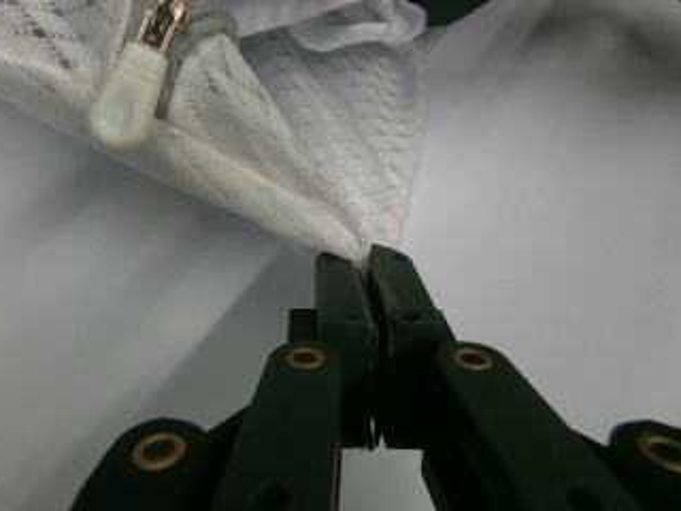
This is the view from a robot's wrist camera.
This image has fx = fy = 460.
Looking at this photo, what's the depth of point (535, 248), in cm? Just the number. 14.8
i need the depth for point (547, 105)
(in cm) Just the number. 18.2
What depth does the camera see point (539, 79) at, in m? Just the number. 0.187
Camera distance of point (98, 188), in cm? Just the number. 11.5
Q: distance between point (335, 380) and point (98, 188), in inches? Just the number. 3.4
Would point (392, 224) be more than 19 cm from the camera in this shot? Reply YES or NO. NO.
